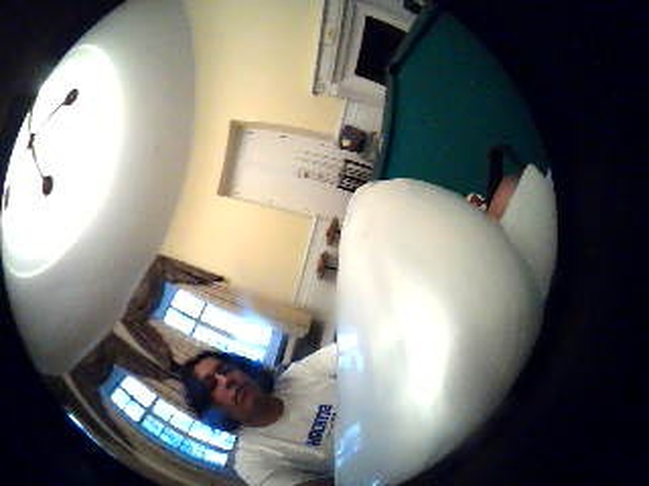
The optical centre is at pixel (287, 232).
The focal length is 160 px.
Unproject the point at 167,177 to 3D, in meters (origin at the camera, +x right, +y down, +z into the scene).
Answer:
(-2.508, -1.156, 2.637)

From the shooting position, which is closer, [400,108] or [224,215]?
[400,108]

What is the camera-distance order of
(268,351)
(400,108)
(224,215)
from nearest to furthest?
(400,108)
(268,351)
(224,215)

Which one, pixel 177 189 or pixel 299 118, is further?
pixel 177 189

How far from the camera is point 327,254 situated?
241.7 centimetres

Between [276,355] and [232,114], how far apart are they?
424.6 centimetres

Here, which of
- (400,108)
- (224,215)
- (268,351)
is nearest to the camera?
(400,108)

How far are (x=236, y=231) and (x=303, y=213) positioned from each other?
124.5 centimetres

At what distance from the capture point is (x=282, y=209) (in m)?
2.805

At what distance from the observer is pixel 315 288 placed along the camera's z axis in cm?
247.9

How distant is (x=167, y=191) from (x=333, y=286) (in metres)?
3.790

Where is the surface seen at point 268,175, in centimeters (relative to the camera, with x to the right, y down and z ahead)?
(-35.9, -110.1, 288.6)

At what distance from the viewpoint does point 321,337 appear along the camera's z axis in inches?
89.90

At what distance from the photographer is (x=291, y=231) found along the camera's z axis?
2676 mm

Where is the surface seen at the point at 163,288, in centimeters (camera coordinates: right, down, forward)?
(-215.9, 98.5, 215.8)

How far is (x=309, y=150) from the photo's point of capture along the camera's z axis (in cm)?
267.4

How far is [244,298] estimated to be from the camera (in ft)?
7.308

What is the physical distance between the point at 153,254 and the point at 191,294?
6.103ft

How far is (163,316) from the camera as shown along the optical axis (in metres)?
2.433

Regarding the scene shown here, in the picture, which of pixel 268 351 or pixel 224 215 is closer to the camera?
pixel 268 351

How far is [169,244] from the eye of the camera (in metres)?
2.935

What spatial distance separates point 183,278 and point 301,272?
6.631 ft

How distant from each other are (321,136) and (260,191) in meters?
1.520
